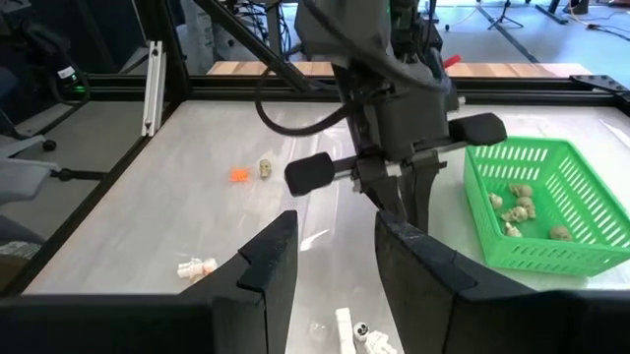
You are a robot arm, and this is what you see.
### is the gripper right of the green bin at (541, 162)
no

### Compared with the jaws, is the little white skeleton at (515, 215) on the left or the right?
right

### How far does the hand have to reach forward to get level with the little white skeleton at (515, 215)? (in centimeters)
About 19.4 centimeters, forward only.

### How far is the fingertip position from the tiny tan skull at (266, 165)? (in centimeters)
30.9 centimeters from the fingertips.

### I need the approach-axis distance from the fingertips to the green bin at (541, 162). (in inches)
Roughly 9.7 inches ahead of the tips.

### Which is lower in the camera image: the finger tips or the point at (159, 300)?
In the camera image, the point at (159, 300) appears lower than the finger tips.

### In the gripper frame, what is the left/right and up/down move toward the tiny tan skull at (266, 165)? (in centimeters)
The sideways and vertical offset from the gripper's axis to the tiny tan skull at (266, 165) is 7.1 centimeters to the left and 7.7 centimeters down.

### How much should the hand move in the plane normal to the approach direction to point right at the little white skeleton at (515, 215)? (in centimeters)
It's 19.5 centimeters to the right and 9.7 centimeters down.

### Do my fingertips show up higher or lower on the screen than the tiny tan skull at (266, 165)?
The fingertips are lower in the picture.

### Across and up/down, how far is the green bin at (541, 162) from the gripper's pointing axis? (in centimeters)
Aligning the claw with the green bin at (541, 162) in gripper coordinates takes 24.7 centimeters to the right and 5.7 centimeters down.

